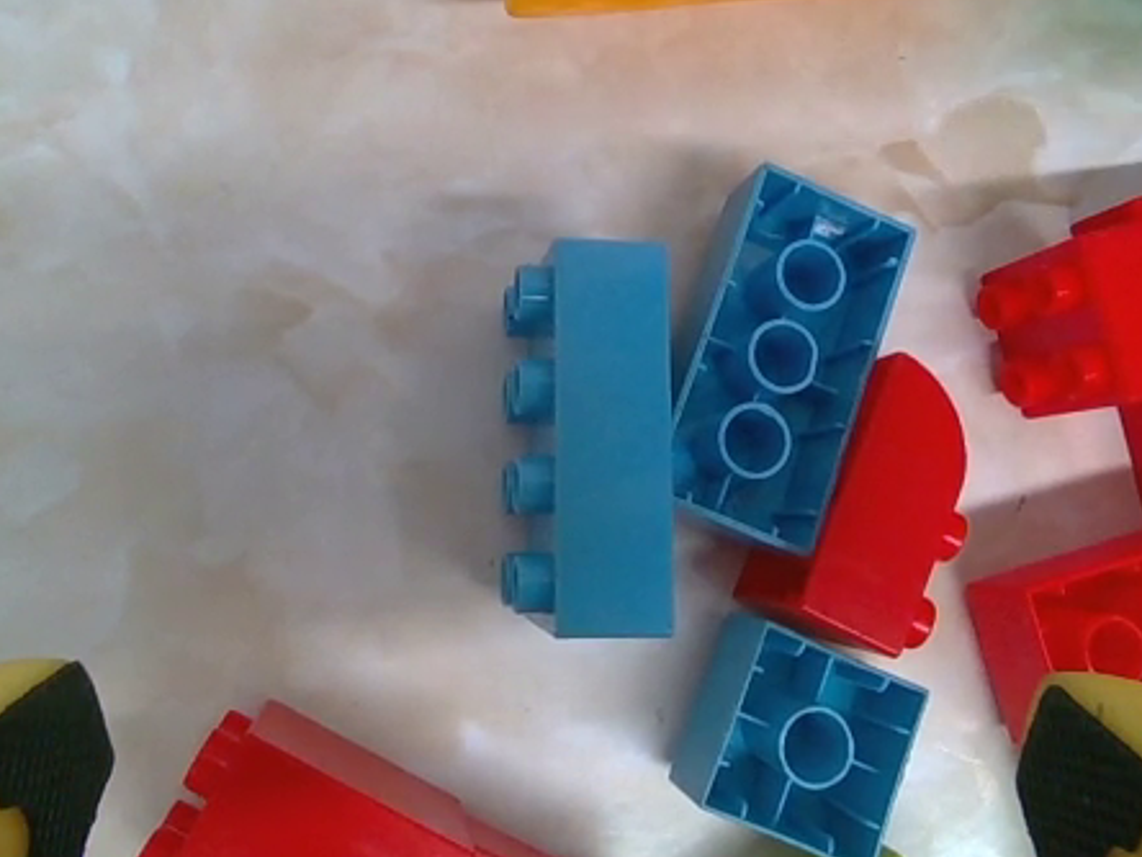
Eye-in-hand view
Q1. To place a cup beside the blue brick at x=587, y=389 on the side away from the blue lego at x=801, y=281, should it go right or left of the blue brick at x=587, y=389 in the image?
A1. left

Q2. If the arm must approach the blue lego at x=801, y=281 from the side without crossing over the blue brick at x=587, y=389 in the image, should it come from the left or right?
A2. right

